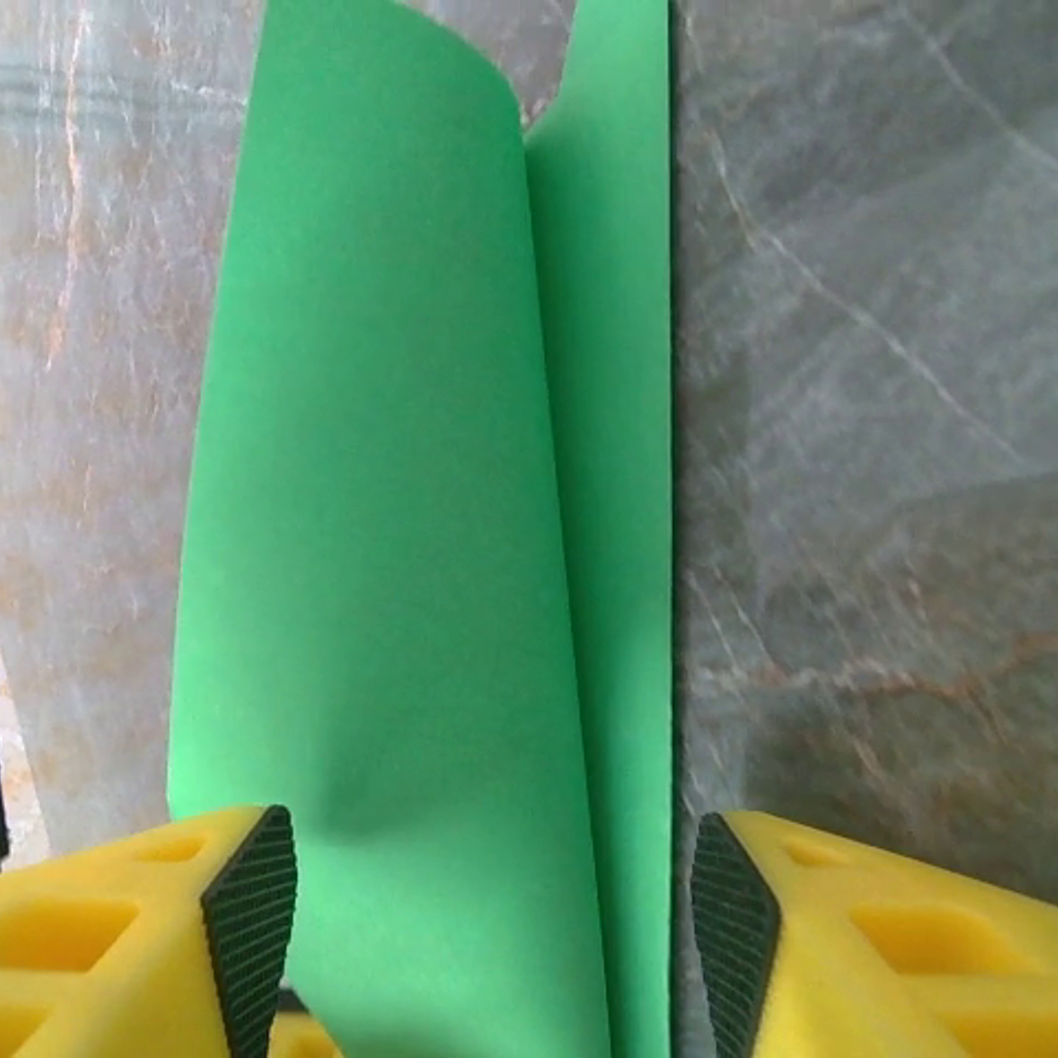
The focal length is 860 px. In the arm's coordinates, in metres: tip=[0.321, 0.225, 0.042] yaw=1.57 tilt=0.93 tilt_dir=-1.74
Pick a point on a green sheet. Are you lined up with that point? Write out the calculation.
Green sheet: pixel (378, 651)
Where the gripper would land, going straight down: (576, 804)
Gap right in the picture ≈ -0.015 m
Gap up in the picture ≈ 0.018 m
Picture right, in the arm's axes = (cos(yaw), sin(yaw)) = (cos(1.57), sin(1.57)) = (0.001, 1.000)
Picture up, in the arm's axes = (-sin(yaw), cos(yaw)) = (-1.000, 0.001)
Move = gap right × picture right + gap up × picture up = -0.015 × (0.001, 1.000) + 0.018 × (-1.000, 0.001) = (-0.018, -0.015) m
New position = tip + move = (0.321, 0.225) + (-0.018, -0.015) = (0.303, 0.210) m
Length of the move = √((-0.018)² + (-0.015)²) = 0.023 m
Lined up (within 0.02 m)? 0.023 ≥ 0.02, so no
